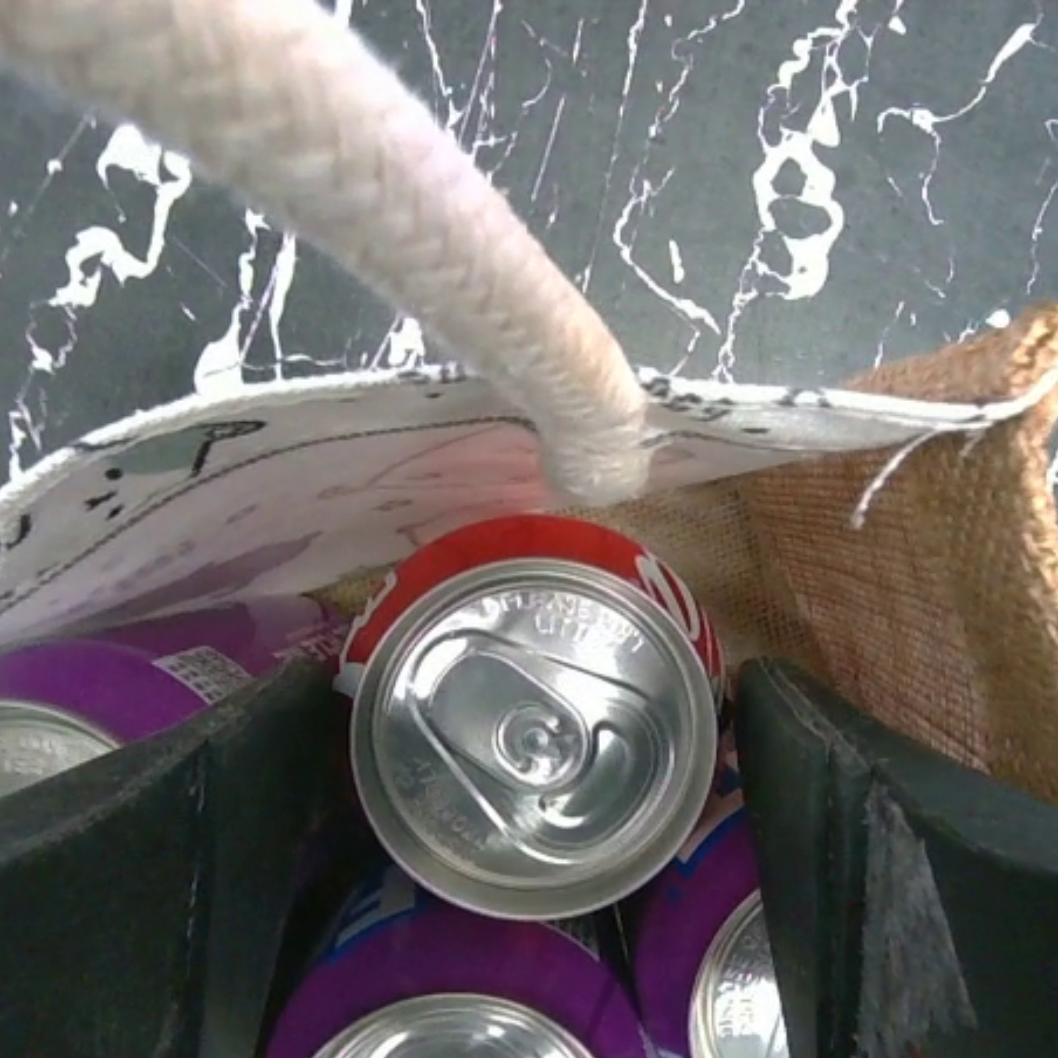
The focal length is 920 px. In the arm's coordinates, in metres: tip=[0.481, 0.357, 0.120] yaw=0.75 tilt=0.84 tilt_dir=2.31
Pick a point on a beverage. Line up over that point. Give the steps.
Beverage: at (532, 672)
Spot straight below the gripper: (534, 674)
Offset right in the picture ≈ 0.000 m
Offset up in the picture ≈ 0.004 m
Picture right, in the arm's axes = (cos(yaw), sin(yaw)) = (cos(0.75), sin(0.75)) = (0.732, 0.682)
Picture up, in the arm's axes = (-sin(yaw), cos(yaw)) = (-0.682, 0.732)
Move = offset right * picture right + offset up * picture up = 0.000 * (0.732, 0.682) + 0.004 * (-0.682, 0.732) = (-0.003, 0.003) m
Goal = tip + move = (0.481, 0.357) + (-0.003, 0.003) = (0.478, 0.360) m
Distance to move = sqrt((-0.003)^2 + 0.003^2) = 0.004 m
Already lined up (within 0.02 m)? 0.004 < 0.02, so yes
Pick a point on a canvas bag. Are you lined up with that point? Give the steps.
Canvas bag: at (860, 527)
Spot straight below the gripper: (534, 674)
Offset right in the picture ≈ 0.053 m
Offset up in the picture ≈ 0.025 m
Picture right, in the arm's axes = (cos(yaw), sin(yaw)) = (cos(0.75), sin(0.75)) = (0.732, 0.682)
Picture up, in the arm's axes = (-sin(yaw), cos(yaw)) = (-0.682, 0.732)
Move = offset right * picture right + offset up * picture up = 0.053 * (0.732, 0.682) + 0.025 * (-0.682, 0.732) = (0.022, 0.054) m
Goal = tip + move = (0.481, 0.357) + (0.022, 0.054) = (0.503, 0.411) m
Distance to move = sqrt(0.022^2 + 0.054^2) = 0.058 m
Lined up (within 0.02 m)? 0.058 >= 0.02, so no
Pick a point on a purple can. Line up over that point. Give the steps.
Purple can: at (438, 1012)
Spot straight below the gripper: (534, 674)
Offset right in the picture ≈ -0.014 m
Offset up in the picture ≈ -0.049 m
Picture right, in the arm's axes = (cos(yaw), sin(yaw)) = (cos(0.75), sin(0.75)) = (0.732, 0.682)
Picture up, in the arm's axes = (-sin(yaw), cos(yaw)) = (-0.682, 0.732)
Move = offset right * picture right + offset up * picture up = -0.014 * (0.732, 0.682) + (-0.049) * (-0.682, 0.732) = (0.023, -0.045) m
Goal = tip + move = (0.481, 0.357) + (0.023, -0.045) = (0.504, 0.312) m
Distance to move = sqrt(0.023^2 + (-0.045)^2) = 0.051 m
Already lined up (within 0.02 m)? 0.051 >= 0.02, so no
